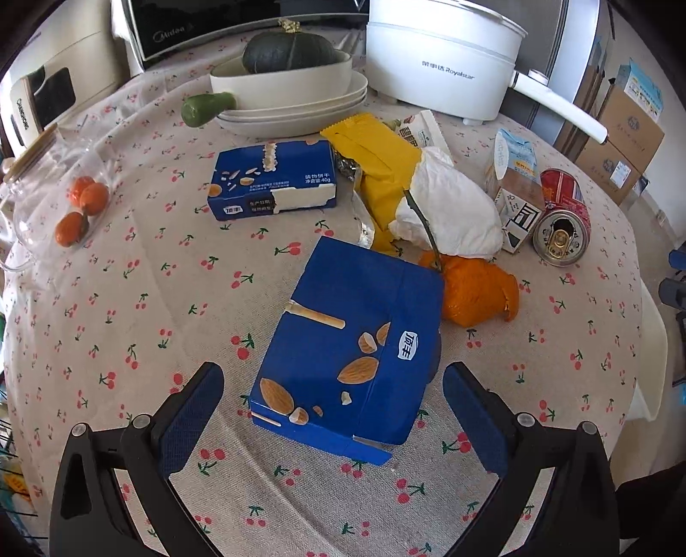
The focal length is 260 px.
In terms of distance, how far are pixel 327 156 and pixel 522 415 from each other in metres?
0.189

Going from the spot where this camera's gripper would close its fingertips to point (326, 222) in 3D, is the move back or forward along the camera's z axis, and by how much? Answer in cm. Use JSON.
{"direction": "forward", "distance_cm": 4.2}

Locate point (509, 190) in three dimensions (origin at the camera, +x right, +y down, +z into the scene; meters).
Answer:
(0.101, -0.058, 0.121)

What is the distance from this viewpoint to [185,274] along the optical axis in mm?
152

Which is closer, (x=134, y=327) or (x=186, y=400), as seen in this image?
(x=186, y=400)

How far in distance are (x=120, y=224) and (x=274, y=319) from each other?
0.188 m

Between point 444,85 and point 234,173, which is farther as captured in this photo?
point 444,85

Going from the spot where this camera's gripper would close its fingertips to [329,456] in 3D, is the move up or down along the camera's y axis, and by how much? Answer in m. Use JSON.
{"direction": "down", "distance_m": 0.044}

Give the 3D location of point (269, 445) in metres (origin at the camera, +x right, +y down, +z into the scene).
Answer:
(-0.032, 0.075, 0.108)

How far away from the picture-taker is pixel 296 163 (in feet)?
0.556

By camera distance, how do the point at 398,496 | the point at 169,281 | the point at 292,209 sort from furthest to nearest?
the point at 292,209 → the point at 169,281 → the point at 398,496

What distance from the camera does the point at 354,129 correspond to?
18.5 cm

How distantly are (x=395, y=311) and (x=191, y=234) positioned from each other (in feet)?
0.495

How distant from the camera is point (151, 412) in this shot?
109 millimetres

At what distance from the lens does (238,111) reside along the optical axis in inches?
7.12

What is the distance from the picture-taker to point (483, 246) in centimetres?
11.9

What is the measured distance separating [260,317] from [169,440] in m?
0.086

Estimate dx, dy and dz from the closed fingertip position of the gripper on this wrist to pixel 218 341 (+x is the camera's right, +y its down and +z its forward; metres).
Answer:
(-0.064, -0.007, 0.001)

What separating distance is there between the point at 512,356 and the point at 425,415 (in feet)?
0.213

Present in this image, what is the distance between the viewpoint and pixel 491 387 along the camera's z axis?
0.119 metres

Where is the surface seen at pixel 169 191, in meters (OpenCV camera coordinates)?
(-0.151, -0.089, 0.194)

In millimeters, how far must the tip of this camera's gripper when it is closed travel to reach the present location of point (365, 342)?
26

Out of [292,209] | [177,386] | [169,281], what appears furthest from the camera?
[292,209]

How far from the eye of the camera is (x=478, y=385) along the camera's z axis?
0.275ft

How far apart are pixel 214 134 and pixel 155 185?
9.5 centimetres

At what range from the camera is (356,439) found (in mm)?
94

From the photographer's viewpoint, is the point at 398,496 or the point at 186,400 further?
the point at 398,496
